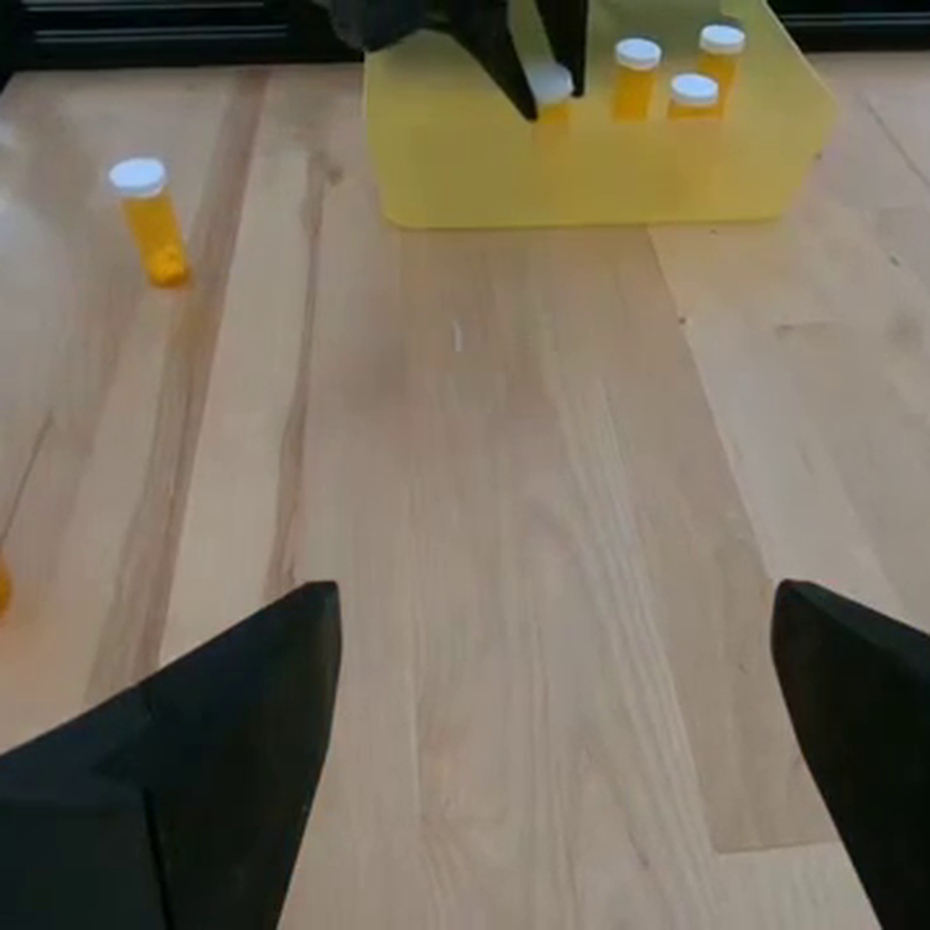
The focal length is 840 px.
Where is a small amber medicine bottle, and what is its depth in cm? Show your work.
Position in the image: (140, 171)
Endpoints: (132, 160), (179, 283)
Size in the image = √((179 - 132)² + (283 - 160)²) = 132 px
True size ≈ 6.5 cm
Distance from the camera = focal length × true size / size in the image = 840 × 6.5 / 132 = 41.4 cm
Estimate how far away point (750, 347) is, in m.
0.415
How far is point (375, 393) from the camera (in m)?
0.393
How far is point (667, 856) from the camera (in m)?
0.262
